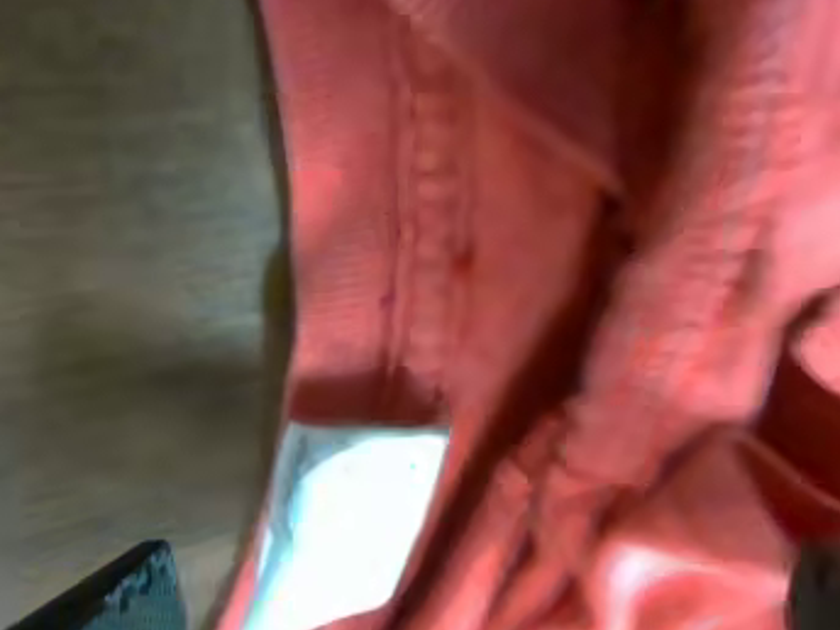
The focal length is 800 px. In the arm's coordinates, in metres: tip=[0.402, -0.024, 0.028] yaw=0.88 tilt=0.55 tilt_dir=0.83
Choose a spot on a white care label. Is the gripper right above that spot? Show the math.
White care label: at (355, 472)
Spot straight below the gripper: (399, 470)
Gap right in the image: about -0.007 m
Gap up in the image: about 0.002 m
Image right, in the arm's axes = (cos(yaw), sin(yaw)) = (cos(0.88), sin(0.88)) = (0.637, 0.771)
Image up, in the arm's axes = (-sin(yaw), cos(yaw)) = (-0.771, 0.637)
Move = gap right * image right + gap up * image up = -0.007 * (0.637, 0.771) + 0.002 * (-0.771, 0.637) = (-0.006, -0.004) m
Target = tip + move = (0.402, -0.024) + (-0.006, -0.004) = (0.396, -0.028) m
Distance to move = sqrt((-0.006)^2 + (-0.004)^2) = 0.007 m
Lined up (within 0.02 m)? 0.007 < 0.02, so yes
